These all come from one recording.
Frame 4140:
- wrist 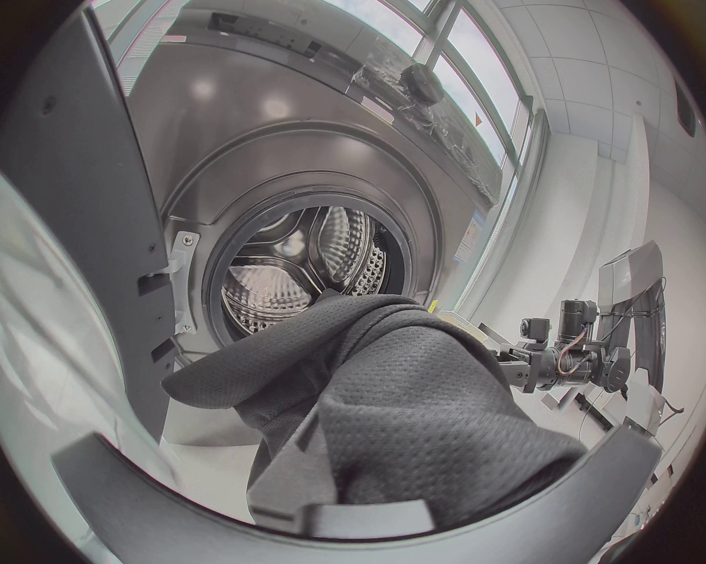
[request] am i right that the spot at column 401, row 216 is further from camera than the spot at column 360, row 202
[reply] yes
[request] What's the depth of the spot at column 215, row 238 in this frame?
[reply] 17.3 cm
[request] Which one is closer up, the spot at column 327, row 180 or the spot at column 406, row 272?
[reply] the spot at column 327, row 180
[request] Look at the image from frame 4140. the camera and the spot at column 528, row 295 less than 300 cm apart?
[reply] yes
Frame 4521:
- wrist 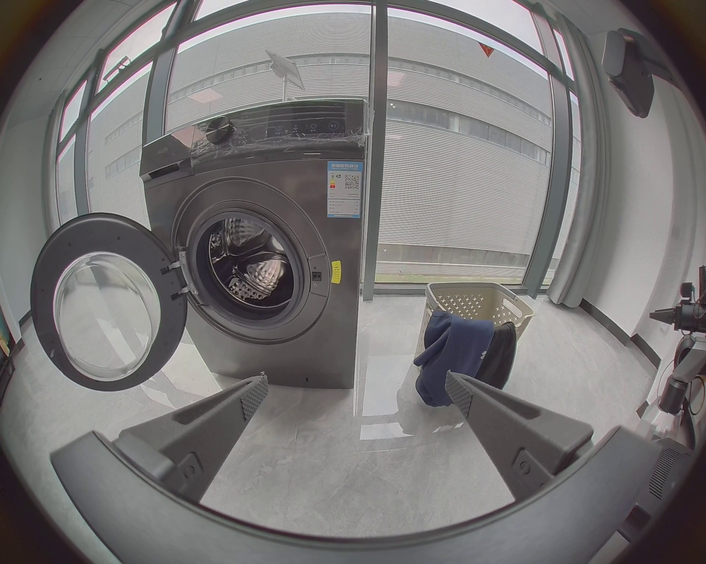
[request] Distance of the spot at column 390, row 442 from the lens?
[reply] 48.0 cm
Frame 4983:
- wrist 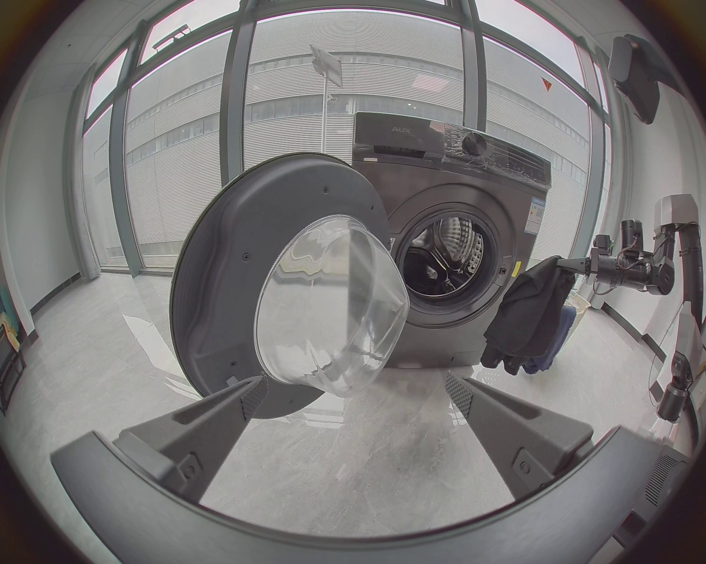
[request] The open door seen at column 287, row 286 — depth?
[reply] 21.6 cm
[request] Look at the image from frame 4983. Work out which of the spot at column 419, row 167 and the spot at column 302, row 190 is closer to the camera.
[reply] the spot at column 302, row 190
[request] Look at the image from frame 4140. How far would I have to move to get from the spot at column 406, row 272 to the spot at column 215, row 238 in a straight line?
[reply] 28.1 cm
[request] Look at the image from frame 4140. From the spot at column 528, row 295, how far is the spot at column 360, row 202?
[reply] 235.5 cm
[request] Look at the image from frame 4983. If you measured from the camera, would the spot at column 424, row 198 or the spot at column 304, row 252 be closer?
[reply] the spot at column 304, row 252
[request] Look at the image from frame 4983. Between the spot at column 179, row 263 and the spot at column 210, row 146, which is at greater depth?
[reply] the spot at column 210, row 146
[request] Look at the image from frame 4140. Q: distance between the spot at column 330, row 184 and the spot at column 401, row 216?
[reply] 11.8 cm
